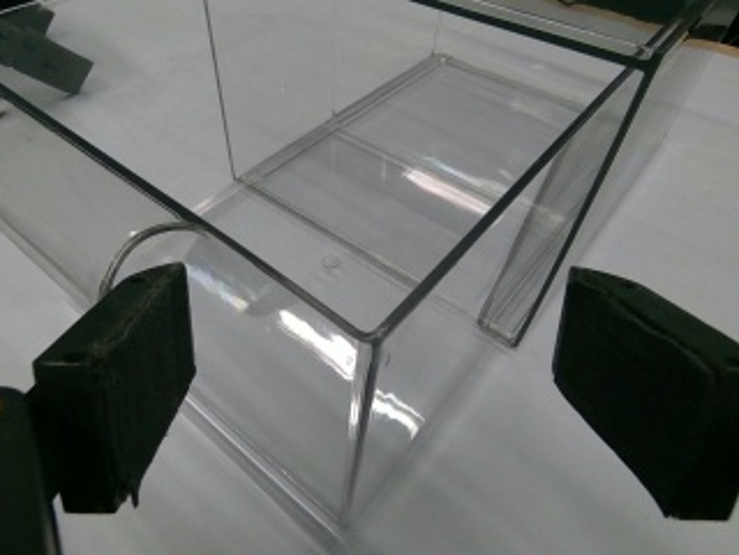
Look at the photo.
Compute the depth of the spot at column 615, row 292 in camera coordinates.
Somewhere near 3.5 inches.

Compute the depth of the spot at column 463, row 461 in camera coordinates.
Somewhere near 6.5 inches.

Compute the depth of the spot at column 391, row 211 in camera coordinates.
Somewhere near 9.5 inches.

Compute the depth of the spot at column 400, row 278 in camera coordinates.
Somewhere near 8.5 inches.

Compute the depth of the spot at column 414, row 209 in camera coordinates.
Somewhere near 9.6 inches.

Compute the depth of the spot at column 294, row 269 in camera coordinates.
Somewhere near 8.4 inches.

